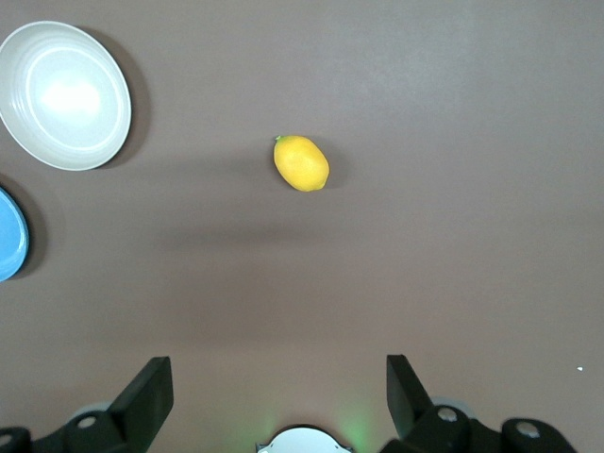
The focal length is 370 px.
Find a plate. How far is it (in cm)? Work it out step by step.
Location: (66, 108)
Opposite edges: (65, 24), (65, 169)
Size in pixels = 169 - 24 = 145 px
Physical size ≈ 20.3 cm
Depth = focal length * physical size / size in pixels = 370 * 20.3 / 145 = 51.8 cm
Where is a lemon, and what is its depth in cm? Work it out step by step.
Location: (303, 165)
Opposite edges: (301, 137), (301, 190)
Size in pixels = 190 - 137 = 53 px
Physical size ≈ 7.1 cm
Depth = focal length * physical size / size in pixels = 370 * 7.1 / 53 = 49.6 cm
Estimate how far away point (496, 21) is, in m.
0.469
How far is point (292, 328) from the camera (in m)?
0.628
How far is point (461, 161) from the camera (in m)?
0.525
